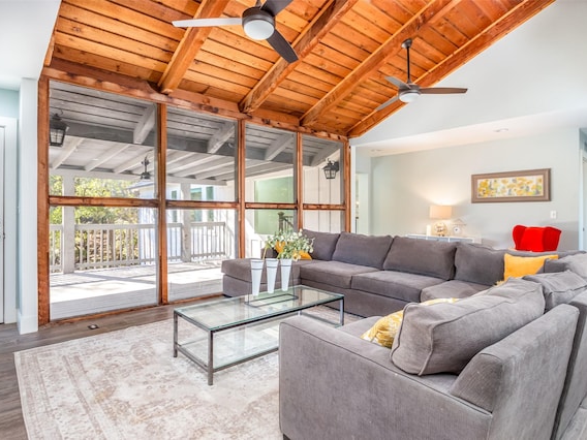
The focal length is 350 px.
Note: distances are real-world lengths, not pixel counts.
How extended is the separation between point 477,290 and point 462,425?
2524 millimetres

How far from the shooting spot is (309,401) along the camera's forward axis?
152 centimetres

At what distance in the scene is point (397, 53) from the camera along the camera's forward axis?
478 centimetres

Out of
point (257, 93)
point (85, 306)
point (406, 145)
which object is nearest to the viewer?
point (85, 306)

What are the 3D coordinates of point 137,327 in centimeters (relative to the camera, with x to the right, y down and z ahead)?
(-155, 107, 341)

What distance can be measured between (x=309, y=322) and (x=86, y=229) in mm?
3900

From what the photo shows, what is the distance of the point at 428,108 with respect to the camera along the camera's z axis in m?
5.73

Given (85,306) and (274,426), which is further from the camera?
(85,306)

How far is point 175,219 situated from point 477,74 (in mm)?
4867

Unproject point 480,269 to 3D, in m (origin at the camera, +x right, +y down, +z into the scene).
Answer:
(1.83, 0.48, 3.46)

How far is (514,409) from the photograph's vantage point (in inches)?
43.4

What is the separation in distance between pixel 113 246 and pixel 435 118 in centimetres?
526

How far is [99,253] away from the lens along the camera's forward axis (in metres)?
5.00

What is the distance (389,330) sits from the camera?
5.03 feet

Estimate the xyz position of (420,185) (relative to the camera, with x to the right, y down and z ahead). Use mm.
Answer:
(2604, -714, 7215)

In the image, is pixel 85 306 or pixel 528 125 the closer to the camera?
pixel 85 306

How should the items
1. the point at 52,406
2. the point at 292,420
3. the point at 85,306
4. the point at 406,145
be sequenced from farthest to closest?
the point at 406,145 → the point at 85,306 → the point at 52,406 → the point at 292,420

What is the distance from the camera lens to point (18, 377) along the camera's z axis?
93.7 inches

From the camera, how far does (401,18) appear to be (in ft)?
14.2

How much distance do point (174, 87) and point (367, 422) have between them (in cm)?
412

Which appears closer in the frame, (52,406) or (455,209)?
(52,406)

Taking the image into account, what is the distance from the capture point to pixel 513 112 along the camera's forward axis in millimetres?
4861

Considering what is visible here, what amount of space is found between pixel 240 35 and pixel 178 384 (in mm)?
3677
